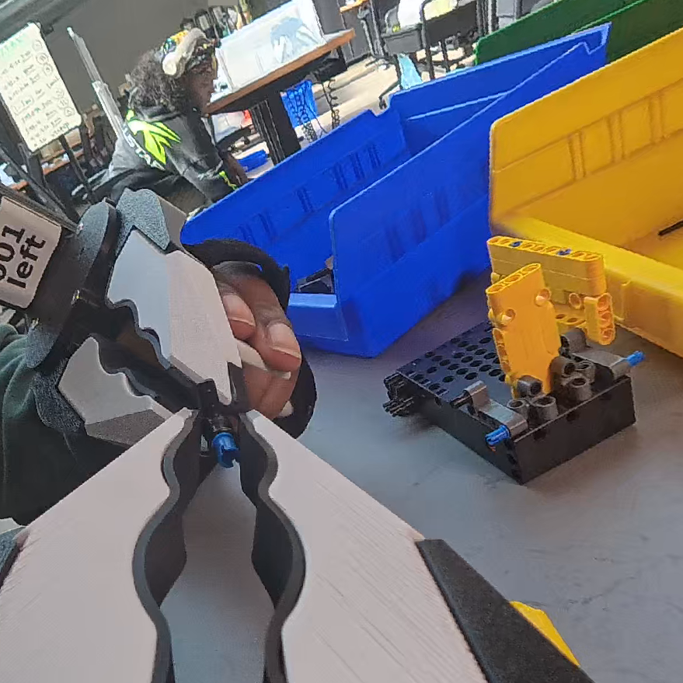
The range from the camera to the spot at pixel (x=394, y=311) is 443 millimetres.
The camera is separated from the spot at pixel (x=298, y=677) by 67 millimetres.
The extra depth of the spot at pixel (x=181, y=184) over the spot at pixel (x=555, y=419) is 2469 millimetres.
